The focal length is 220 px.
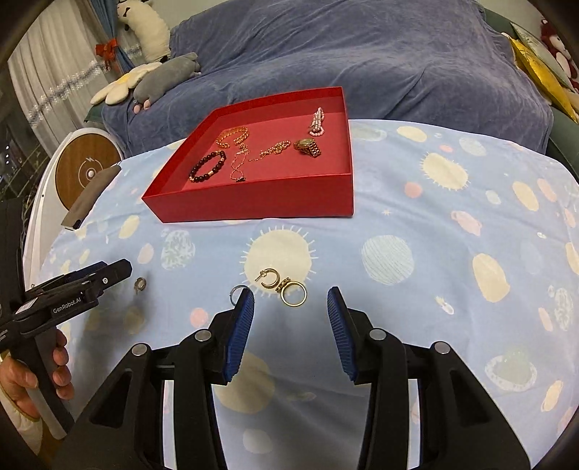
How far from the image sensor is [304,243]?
0.197 m

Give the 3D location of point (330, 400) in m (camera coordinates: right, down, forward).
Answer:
(0.028, 0.113, 0.119)

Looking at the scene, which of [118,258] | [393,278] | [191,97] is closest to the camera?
[393,278]

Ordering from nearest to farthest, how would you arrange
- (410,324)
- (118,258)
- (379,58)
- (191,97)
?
(410,324) < (118,258) < (379,58) < (191,97)

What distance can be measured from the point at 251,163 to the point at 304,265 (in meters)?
0.177

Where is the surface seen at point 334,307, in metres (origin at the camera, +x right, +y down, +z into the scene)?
(0.022, 0.035, 0.103)

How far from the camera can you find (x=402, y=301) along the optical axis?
0.493 ft

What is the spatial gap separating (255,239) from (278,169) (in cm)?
10.9

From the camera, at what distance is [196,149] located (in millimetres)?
326

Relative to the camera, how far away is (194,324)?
0.174m

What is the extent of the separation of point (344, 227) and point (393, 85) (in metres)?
0.656

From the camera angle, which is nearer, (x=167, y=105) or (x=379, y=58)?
(x=379, y=58)

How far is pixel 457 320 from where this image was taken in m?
0.126

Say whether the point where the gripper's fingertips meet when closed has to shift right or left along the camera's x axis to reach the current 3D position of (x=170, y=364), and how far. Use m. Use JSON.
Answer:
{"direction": "left", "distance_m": 0.046}

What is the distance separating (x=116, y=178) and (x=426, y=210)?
2.014 ft

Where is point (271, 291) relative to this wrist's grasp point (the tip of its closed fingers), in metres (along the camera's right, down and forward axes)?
(-0.016, 0.010, 0.051)

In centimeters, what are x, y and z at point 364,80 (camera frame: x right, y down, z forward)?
(24.1, -49.9, 56.6)

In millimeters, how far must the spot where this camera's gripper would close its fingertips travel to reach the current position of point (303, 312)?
43

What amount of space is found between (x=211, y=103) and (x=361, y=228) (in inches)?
33.13

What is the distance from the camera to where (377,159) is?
246mm

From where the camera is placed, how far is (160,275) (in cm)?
21.4

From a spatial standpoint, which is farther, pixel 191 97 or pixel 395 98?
pixel 191 97

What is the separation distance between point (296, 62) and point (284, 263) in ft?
2.704

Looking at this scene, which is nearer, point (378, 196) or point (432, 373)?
point (432, 373)

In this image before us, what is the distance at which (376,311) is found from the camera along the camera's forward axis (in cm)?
15.1

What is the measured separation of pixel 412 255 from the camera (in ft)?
0.555

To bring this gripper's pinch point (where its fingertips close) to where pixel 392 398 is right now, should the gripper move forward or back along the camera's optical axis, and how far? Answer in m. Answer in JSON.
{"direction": "back", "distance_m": 0.084}
